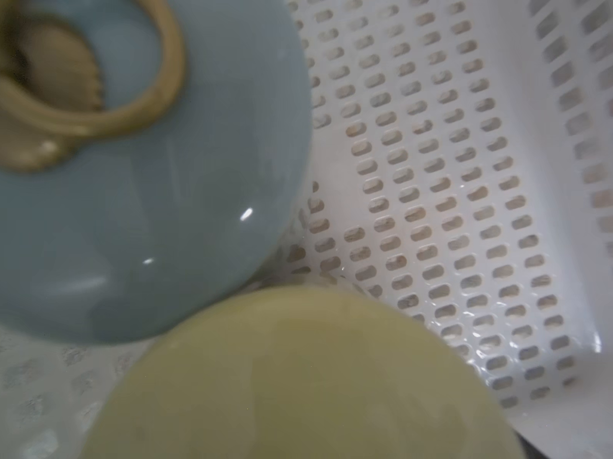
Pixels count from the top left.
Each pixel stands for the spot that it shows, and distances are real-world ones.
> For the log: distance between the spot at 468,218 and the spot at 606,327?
About 8.4 centimeters
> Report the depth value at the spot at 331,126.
About 12.8 centimeters
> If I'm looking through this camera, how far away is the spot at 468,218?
About 12.2 centimeters
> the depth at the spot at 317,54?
About 12.9 centimeters
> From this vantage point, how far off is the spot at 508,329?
About 12.0 centimeters
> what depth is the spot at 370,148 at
About 12.6 centimeters
